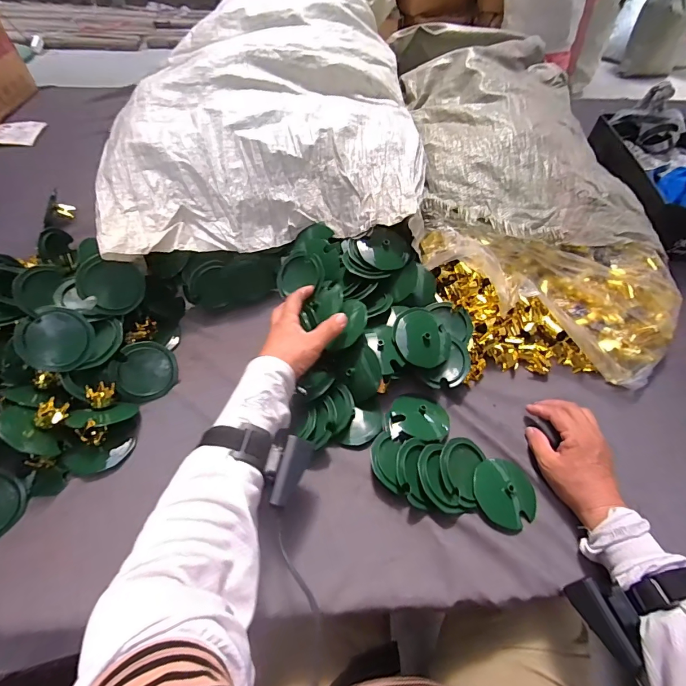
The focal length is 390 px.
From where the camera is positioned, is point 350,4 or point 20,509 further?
point 350,4

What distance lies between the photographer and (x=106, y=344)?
1.625ft

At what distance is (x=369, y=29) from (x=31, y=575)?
107.8cm

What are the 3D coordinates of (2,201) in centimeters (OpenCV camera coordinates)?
(-67.3, -28.1, 77.8)

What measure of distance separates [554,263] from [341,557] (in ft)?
1.68

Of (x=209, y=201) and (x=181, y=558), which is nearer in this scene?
(x=181, y=558)

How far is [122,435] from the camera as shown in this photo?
486 millimetres

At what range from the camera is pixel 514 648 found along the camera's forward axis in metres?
0.44

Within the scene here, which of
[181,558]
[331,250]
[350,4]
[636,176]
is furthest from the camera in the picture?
[350,4]

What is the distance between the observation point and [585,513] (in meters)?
0.40

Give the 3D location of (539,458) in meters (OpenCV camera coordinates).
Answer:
(0.233, 0.137, 0.453)

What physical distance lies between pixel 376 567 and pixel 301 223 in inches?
18.12

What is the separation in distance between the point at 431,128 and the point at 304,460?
613mm

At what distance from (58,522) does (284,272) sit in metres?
0.40

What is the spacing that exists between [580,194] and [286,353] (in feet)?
1.76

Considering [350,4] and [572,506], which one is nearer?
[572,506]

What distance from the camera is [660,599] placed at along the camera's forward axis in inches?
12.98

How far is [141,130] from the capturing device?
1.781 feet

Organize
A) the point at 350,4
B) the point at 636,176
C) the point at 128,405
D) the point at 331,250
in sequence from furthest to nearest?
the point at 350,4
the point at 636,176
the point at 331,250
the point at 128,405

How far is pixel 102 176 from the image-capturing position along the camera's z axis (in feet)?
1.74

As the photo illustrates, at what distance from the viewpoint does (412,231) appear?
0.56 m

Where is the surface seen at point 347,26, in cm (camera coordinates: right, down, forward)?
(1.1, -66.2, 78.8)

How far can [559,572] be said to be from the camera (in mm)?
401
